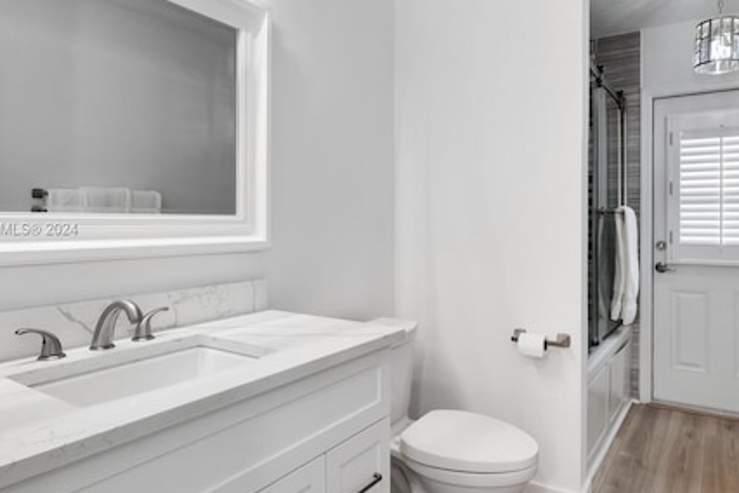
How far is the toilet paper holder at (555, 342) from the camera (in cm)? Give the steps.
Opposite edges: (510, 336), (571, 343)
Physical size ≈ 23.8 cm
Size in the image = √((571 - 510)² + (343 - 336)²) = 61 px
Focal length ≈ 530 px
Depth = focal length · physical size / size in the image = 530 · 23.8 / 61 = 206.8 cm
